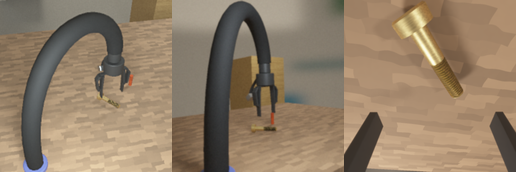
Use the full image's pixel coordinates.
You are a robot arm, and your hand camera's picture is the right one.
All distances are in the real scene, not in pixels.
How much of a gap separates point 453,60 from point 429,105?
3.66 inches

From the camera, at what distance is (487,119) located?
0.236 metres

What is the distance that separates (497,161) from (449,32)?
15.66 inches

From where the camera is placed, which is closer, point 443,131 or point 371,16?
point 371,16

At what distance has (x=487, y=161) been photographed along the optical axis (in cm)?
35.4

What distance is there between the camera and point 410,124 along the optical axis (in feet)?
0.822

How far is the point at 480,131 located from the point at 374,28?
266mm

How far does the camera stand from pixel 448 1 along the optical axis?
0.408ft

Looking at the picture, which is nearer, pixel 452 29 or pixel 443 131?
pixel 452 29

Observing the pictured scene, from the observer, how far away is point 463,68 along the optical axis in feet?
0.558

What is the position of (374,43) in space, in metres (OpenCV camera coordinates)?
(-0.067, -0.052, 0.153)

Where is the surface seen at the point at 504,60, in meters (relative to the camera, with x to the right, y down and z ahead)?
(0.101, -0.034, 0.161)

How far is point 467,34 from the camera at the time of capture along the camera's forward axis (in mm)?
142

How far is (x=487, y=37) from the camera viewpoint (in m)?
0.144

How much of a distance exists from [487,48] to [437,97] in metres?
0.102

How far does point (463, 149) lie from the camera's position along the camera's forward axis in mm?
311
